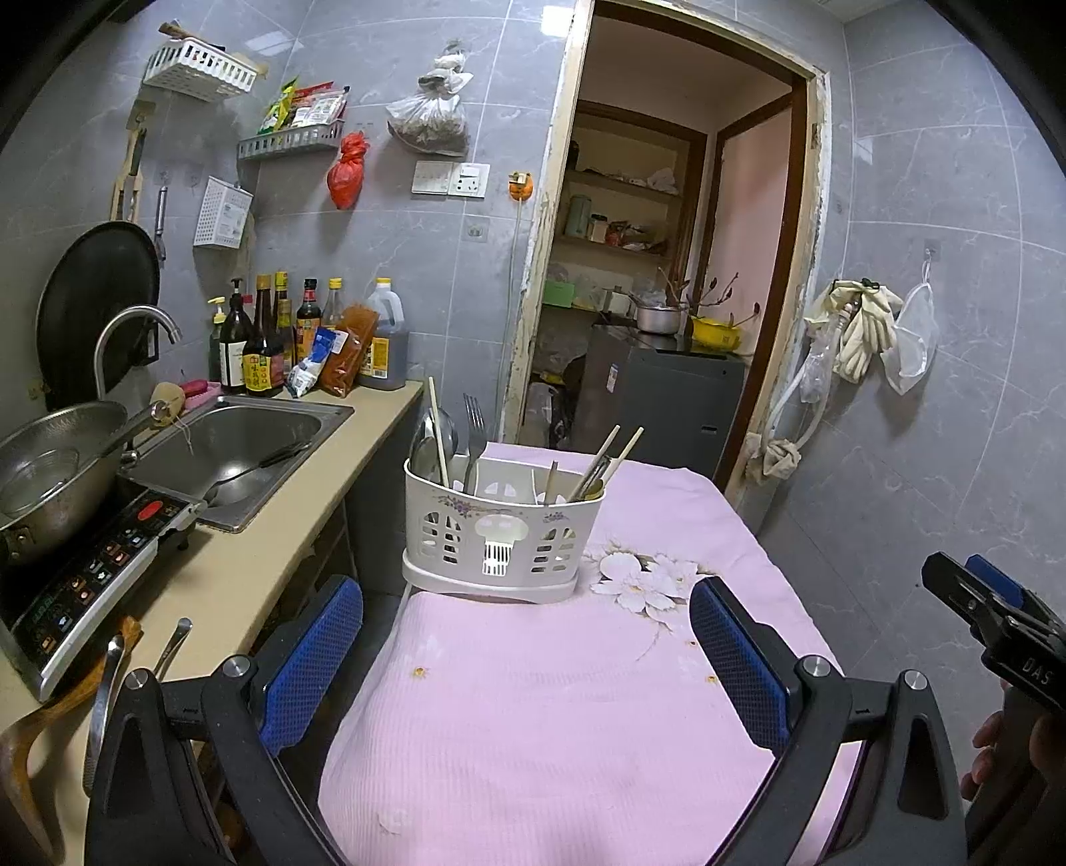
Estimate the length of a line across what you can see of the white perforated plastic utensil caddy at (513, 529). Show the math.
Physical size ≈ 17.4 cm
Edge pixels: (406, 519), (588, 537)
Size in pixels = √((588 - 406)² + (537 - 519)²) = 183 px
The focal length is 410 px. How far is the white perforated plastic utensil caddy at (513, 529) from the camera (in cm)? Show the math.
Distance from the camera = focal length × physical size / size in pixels = 410 × 17.4 / 183 = 39.0 cm
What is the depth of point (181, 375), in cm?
66.3
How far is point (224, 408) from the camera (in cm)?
69.4
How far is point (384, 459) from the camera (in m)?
1.058
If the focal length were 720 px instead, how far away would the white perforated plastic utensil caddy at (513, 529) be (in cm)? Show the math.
Distance from the camera = focal length × physical size / size in pixels = 720 × 17.4 / 183 = 68.5 cm
